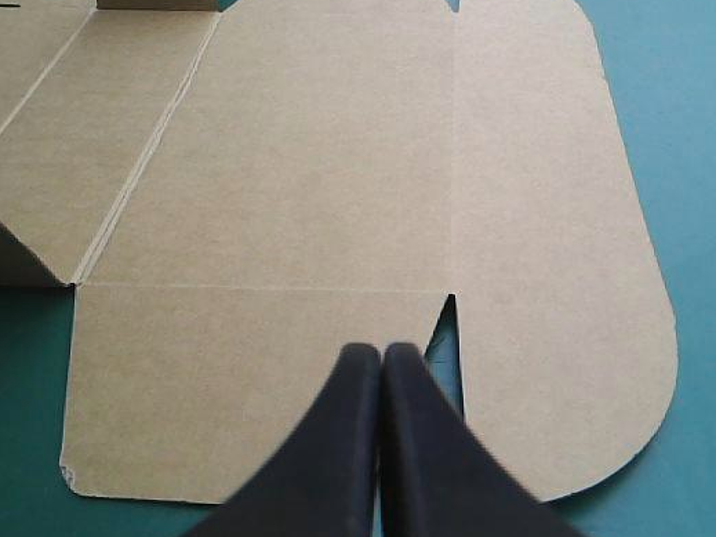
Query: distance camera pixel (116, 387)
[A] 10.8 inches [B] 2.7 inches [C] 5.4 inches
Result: A
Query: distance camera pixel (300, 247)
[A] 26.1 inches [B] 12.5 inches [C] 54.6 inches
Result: B
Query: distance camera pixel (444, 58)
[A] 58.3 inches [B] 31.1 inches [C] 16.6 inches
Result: C
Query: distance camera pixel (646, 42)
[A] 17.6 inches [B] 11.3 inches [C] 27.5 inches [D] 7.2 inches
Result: A
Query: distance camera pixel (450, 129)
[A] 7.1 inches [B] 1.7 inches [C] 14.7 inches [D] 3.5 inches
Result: C
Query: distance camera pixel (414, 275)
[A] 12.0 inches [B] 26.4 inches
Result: A
